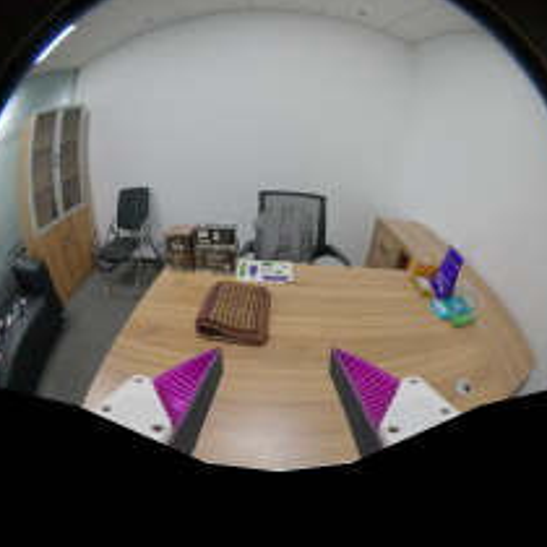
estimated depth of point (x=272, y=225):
3.9 ft.
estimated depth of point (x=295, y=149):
5.3 ft.
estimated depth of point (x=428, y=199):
4.7 ft.
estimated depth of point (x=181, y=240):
2.3 ft.
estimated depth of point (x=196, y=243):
2.5 ft.
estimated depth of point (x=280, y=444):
1.1 ft.
